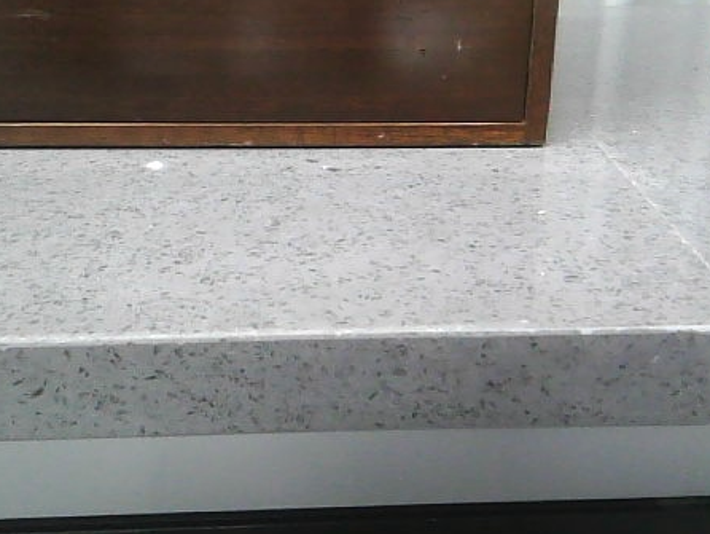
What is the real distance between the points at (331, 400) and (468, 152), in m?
0.19
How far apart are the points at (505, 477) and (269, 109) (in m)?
0.22
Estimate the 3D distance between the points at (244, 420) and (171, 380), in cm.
2.9
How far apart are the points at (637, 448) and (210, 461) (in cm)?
16.4
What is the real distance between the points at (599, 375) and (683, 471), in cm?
7.6
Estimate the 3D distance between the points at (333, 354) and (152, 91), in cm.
21.2
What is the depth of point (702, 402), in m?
0.27
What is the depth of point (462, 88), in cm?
40.7
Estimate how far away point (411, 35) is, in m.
0.40
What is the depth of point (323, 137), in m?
0.42
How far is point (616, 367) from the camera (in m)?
0.26
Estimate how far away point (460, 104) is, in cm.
41.1
